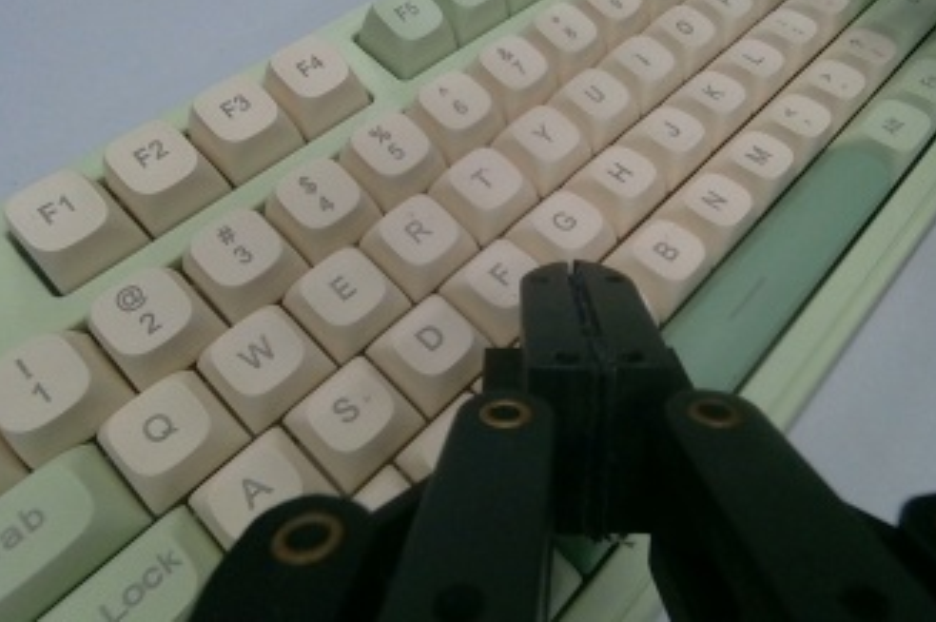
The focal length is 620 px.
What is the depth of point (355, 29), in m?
0.156
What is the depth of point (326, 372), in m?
0.113
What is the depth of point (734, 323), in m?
0.121
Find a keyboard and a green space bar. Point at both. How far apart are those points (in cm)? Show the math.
Keyboard: at (700, 112), depth ≈ 15.1 cm
Green space bar: at (729, 323), depth ≈ 12.1 cm
Offset across the image ≈ 5.0 cm
Depth offset = 15.1 − 12.1 = 3.0 cm
Distance = √(offset across the image² + depth offset²) = √(5.0² + 3.0²) = 5.8 cm
